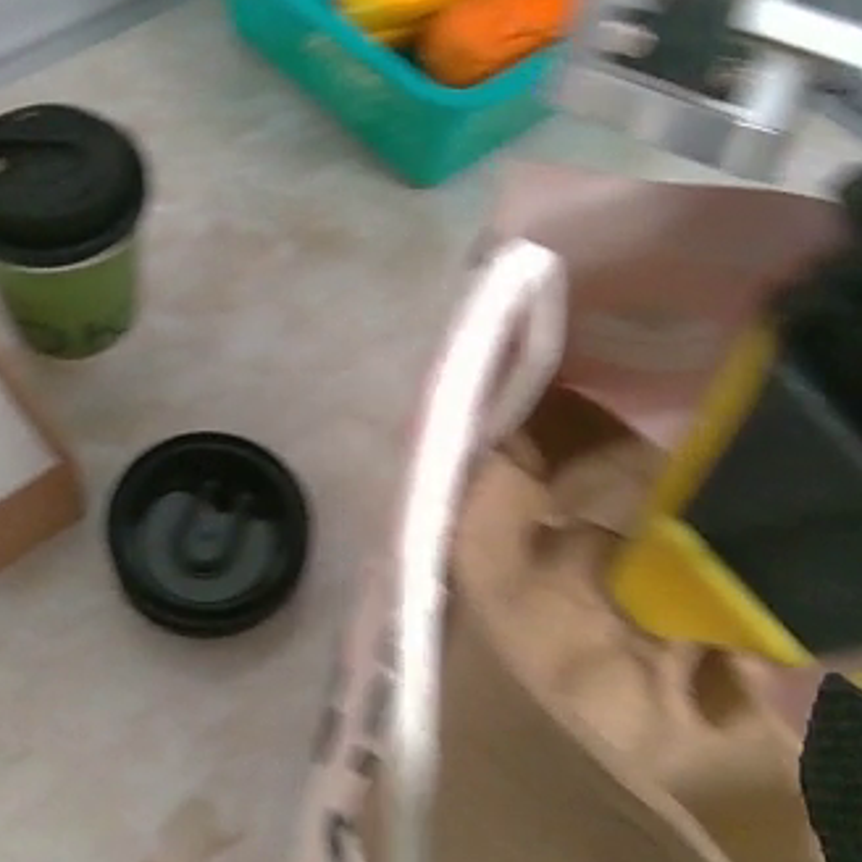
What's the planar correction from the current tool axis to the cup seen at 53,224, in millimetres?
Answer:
108 millimetres left, then 75 millimetres down
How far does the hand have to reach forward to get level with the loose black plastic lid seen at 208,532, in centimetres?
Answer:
Roughly 30.8 centimetres
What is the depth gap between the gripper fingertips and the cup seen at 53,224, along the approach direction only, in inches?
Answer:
Roughly 13.4 inches
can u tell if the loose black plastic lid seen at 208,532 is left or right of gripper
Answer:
Left
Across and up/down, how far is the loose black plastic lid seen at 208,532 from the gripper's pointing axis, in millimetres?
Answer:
45 millimetres left, then 208 millimetres down
